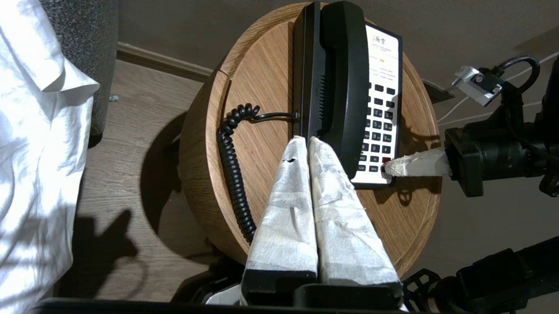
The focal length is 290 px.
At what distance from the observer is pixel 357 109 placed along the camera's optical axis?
310 millimetres

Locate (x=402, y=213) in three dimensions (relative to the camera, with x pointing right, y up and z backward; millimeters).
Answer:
(193, -88, -451)

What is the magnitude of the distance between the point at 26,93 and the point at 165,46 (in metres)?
0.590

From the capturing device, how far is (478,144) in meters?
0.313

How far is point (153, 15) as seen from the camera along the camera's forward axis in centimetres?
62.3

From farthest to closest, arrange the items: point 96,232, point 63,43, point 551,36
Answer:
point 96,232
point 551,36
point 63,43

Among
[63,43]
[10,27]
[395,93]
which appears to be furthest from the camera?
[395,93]

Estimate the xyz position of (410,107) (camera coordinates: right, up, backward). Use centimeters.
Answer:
(21.4, 8.0, -47.1)

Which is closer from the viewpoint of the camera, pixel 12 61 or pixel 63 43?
pixel 12 61

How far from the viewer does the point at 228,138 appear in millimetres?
304

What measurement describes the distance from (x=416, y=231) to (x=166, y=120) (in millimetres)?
708

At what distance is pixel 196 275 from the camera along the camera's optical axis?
2.799ft

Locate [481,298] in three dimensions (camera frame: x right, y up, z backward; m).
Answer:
(0.366, -0.256, -0.516)

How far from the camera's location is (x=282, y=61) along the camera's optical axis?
357 mm

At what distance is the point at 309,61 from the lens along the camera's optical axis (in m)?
0.327

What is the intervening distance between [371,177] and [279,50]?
0.197 meters

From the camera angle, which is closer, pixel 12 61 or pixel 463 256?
pixel 12 61

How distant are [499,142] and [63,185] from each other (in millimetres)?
448

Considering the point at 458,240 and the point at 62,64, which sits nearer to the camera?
the point at 62,64

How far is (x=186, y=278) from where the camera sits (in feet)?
2.751

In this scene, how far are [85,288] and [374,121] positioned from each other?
2.610 ft

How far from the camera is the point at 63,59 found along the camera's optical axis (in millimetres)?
184

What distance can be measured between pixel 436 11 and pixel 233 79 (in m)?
0.427
